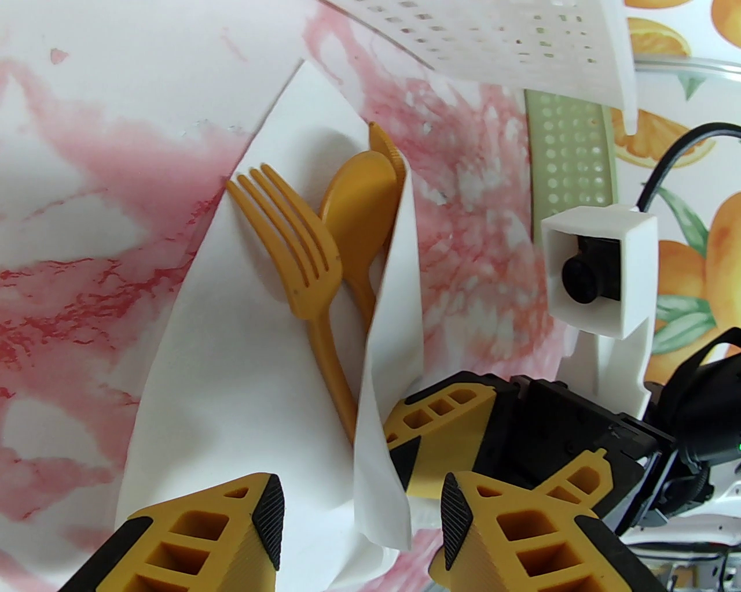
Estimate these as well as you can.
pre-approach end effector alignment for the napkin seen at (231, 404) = 32mm left, then 5mm up
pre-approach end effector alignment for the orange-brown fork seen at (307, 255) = 9mm left, then 41mm up
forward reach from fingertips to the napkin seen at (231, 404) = 23mm
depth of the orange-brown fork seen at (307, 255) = 115mm
